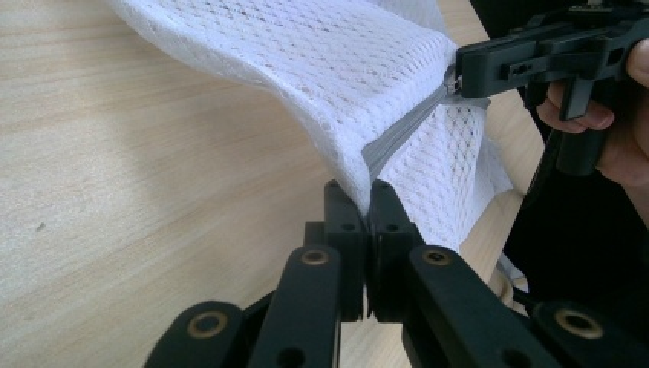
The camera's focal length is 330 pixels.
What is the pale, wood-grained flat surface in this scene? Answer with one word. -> Table
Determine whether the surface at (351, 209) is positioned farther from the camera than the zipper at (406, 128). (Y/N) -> N
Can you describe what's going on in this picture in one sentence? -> A black gripper pinches one corner of a white mesh bag over a light wooden table, while a second black tool held in a person's hand grips the bag's zipper.
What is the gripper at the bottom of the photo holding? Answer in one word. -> Bag
